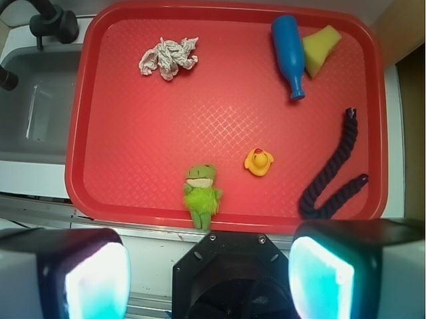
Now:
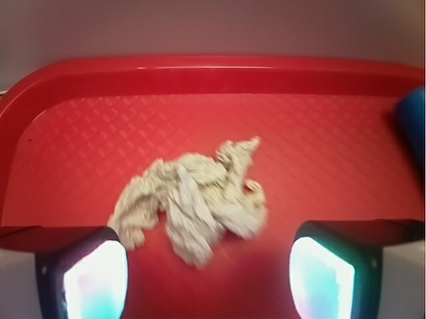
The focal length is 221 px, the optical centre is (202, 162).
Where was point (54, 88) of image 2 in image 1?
[118, 14]
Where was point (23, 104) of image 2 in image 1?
[105, 20]
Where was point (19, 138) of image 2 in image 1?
[103, 35]
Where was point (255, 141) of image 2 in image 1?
[196, 38]
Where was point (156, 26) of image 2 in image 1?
out of view
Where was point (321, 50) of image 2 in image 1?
out of view
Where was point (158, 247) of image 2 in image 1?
[156, 77]
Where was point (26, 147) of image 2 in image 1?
[106, 39]
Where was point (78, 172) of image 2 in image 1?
[128, 49]
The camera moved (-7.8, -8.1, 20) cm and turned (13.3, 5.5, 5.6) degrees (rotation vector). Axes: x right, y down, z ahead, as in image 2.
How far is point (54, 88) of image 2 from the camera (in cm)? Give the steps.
In image 1: (118, 14)
Lens distortion: too large to triangulate
Estimated depth: about 13.1 cm
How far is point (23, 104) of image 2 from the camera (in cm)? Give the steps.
In image 1: (105, 20)
Lens distortion: too large to triangulate
Estimated depth: about 12.5 cm
